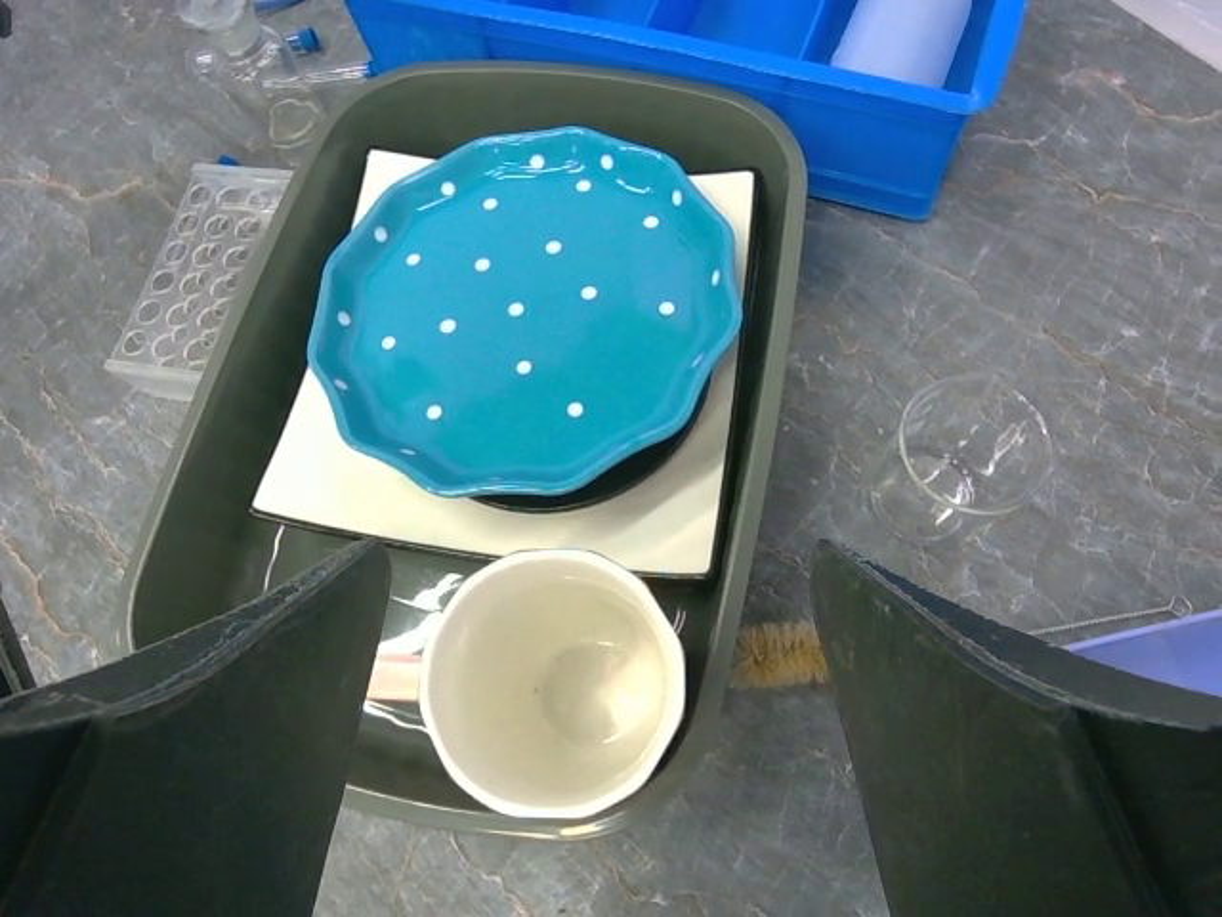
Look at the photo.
Q: On screen, relative to the blue dotted plate @ (527,316), is the small brush @ (778,654) up or down?
A: down
Q: Using the blue dotted plate @ (527,316) as the anchor, say whether the white squeeze bottle @ (902,39) is right or left of it in the image.
A: right
Q: To get the blue dotted plate @ (527,316) over to the small brush @ (778,654), would it have to go right or left in the image?
A: right
